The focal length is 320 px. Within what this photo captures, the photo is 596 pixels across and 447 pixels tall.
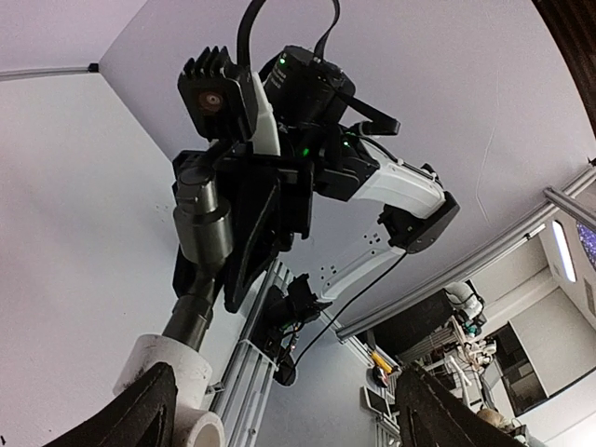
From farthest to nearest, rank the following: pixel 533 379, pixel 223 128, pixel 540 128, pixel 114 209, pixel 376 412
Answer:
1. pixel 533 379
2. pixel 376 412
3. pixel 540 128
4. pixel 114 209
5. pixel 223 128

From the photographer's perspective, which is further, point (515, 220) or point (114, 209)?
point (515, 220)

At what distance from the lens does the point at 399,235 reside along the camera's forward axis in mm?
488

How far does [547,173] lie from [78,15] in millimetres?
1169

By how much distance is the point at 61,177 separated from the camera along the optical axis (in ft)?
1.460

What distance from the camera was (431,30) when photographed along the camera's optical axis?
1.827ft

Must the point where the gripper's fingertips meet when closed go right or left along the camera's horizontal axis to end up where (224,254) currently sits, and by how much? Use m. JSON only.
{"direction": "left", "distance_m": 0.033}

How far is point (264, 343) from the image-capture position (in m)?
0.613

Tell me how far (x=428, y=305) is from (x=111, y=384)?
65.32 inches

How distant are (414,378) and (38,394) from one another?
0.398m

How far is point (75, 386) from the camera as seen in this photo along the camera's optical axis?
292mm

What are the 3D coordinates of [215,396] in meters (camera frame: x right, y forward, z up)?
(-0.124, 0.464, -0.297)

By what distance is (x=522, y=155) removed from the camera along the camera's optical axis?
0.616 m

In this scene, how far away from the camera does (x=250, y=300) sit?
69.9 cm

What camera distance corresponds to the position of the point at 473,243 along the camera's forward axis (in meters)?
0.725

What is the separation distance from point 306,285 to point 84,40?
2.556 feet

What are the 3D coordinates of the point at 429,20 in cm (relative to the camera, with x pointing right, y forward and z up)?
(30.2, 55.0, 42.6)

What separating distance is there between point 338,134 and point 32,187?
1.514 feet

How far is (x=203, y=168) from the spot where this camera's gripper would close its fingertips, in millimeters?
105

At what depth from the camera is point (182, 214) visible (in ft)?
0.488

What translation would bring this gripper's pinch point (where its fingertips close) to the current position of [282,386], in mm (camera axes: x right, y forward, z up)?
(-15, 493, -293)

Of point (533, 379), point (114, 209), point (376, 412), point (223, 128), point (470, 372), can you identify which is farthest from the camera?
point (533, 379)

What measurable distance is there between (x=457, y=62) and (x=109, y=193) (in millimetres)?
764

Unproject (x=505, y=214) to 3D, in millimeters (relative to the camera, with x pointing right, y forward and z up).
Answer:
(549, 683, 9)

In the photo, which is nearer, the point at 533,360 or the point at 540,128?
the point at 540,128

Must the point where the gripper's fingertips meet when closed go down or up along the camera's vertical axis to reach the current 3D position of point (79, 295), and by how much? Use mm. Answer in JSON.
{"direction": "down", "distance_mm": 58}

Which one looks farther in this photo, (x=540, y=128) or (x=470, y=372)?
(x=470, y=372)
